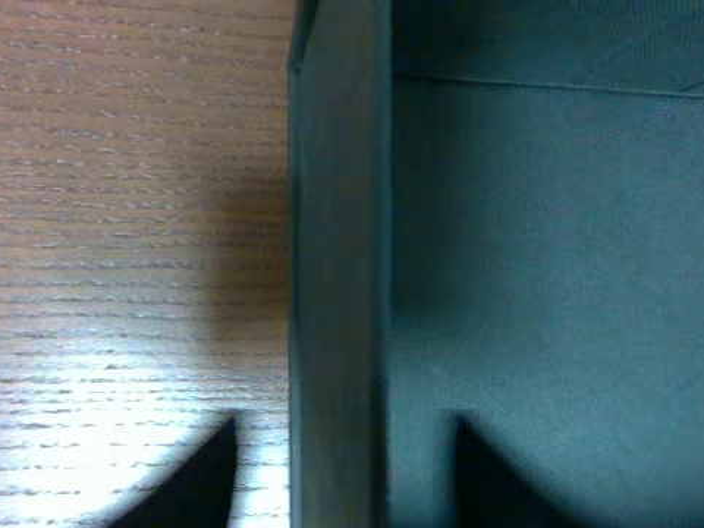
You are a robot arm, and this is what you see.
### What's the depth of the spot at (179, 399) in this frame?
128 millimeters

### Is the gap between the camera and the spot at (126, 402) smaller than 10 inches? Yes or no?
yes

